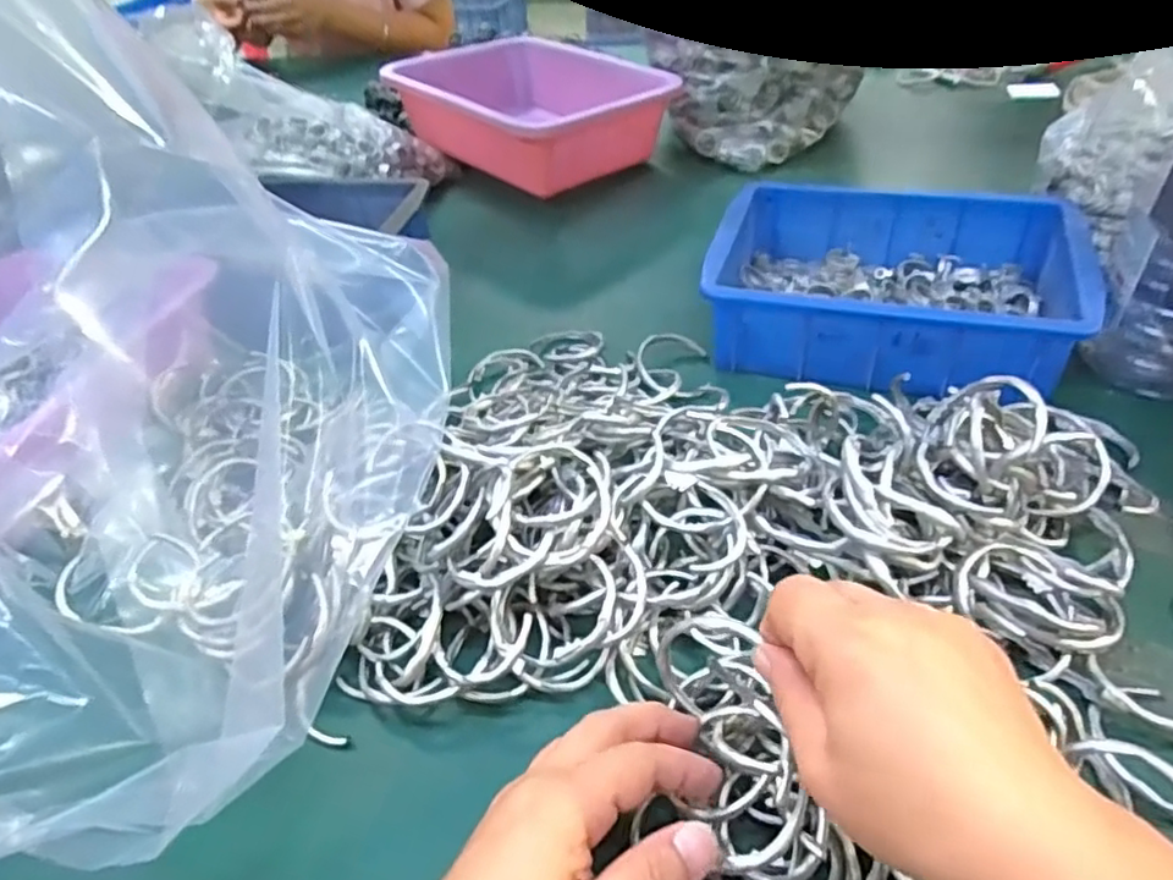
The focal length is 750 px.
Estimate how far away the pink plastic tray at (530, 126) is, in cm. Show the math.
Endpoints: (379, 70), (654, 149)
True span ≈ 33.0 cm
Span in the image = sqrt((654 - 379)^2 + (149 - 70)^2) = 286 px
Distance from the camera = focal length * true span / span in the image = 750 * 33.0 / 286 = 86.5 cm
